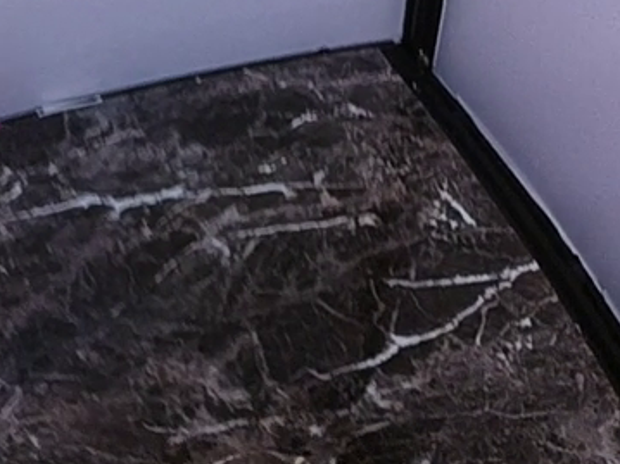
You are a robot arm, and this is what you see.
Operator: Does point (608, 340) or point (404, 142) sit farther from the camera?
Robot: point (404, 142)
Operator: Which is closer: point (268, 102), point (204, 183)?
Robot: point (204, 183)
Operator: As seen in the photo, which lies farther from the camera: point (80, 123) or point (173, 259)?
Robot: point (80, 123)
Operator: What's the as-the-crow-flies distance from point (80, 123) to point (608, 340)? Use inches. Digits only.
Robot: 18.7
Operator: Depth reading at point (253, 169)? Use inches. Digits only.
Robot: 18.3
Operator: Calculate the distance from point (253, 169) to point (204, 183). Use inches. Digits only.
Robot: 1.6
